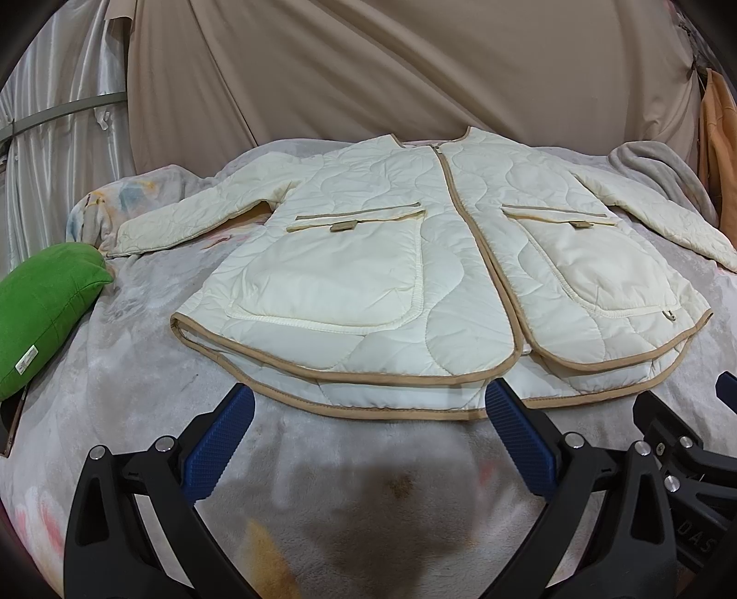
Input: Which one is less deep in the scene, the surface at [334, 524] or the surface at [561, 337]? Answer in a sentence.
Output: Comparing how far the surface at [334, 524] and the surface at [561, 337] are from the camera, the nearer is the surface at [334, 524].
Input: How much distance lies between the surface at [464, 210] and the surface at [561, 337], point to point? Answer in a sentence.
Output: The surface at [561, 337] lies at a distance from the surface at [464, 210] of about 21.3 centimetres.
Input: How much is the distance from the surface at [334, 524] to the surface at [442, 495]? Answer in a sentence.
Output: The actual distance between the surface at [334, 524] and the surface at [442, 495] is close to 5.4 centimetres.
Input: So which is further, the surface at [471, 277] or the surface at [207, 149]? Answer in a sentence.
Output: Between the surface at [471, 277] and the surface at [207, 149], the object deeper in the scene is the surface at [207, 149].
